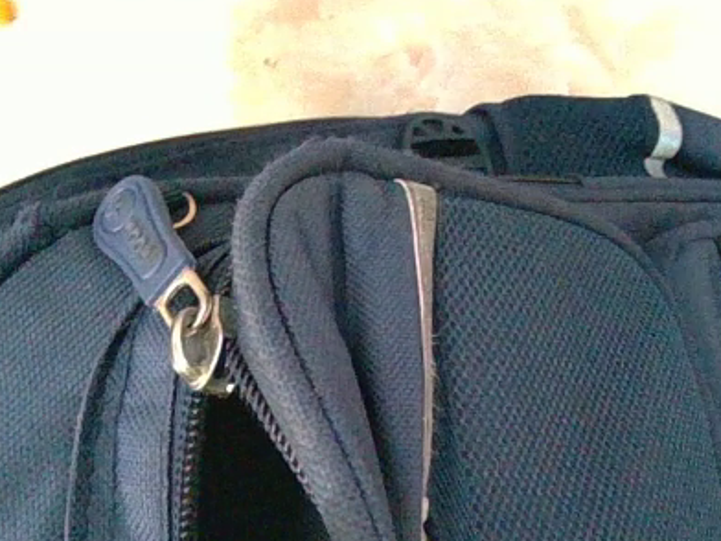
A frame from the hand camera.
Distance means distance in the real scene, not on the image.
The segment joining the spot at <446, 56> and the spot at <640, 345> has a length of 20.9cm.
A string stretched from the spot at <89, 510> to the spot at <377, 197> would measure 7.2cm.
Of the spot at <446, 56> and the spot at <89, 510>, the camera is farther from the spot at <446, 56>.
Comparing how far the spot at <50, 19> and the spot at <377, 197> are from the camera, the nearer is the spot at <377, 197>.
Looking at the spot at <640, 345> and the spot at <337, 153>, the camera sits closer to the spot at <337, 153>.
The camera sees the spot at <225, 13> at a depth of 31.3cm.
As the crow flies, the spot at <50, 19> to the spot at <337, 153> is 21.2cm.
